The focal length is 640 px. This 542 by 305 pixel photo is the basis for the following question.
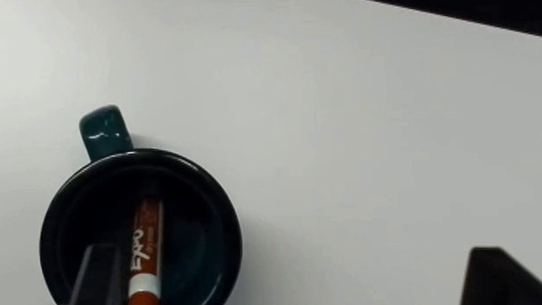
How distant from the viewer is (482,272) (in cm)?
15.8

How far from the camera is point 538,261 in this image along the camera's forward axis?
460 mm

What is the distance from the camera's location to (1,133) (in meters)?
0.403

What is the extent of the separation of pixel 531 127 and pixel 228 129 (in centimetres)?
20.4

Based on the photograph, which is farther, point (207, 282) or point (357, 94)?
point (357, 94)

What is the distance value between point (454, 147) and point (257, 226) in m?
0.143

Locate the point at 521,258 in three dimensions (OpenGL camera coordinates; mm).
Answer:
(165, -72, -458)

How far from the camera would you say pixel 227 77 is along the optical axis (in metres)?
0.434

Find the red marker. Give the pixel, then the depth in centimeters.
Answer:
(144, 238), 35.0 centimeters

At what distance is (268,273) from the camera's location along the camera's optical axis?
426 millimetres

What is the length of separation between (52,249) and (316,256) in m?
0.185

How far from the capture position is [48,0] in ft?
1.368

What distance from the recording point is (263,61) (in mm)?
440

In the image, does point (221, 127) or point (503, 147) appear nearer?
point (221, 127)

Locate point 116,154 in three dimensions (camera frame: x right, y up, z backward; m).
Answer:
(-0.080, -0.001, -0.325)

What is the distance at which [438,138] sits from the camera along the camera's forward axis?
456 mm

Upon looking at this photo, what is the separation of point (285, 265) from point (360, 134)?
0.101 metres

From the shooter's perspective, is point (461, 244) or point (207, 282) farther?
point (461, 244)
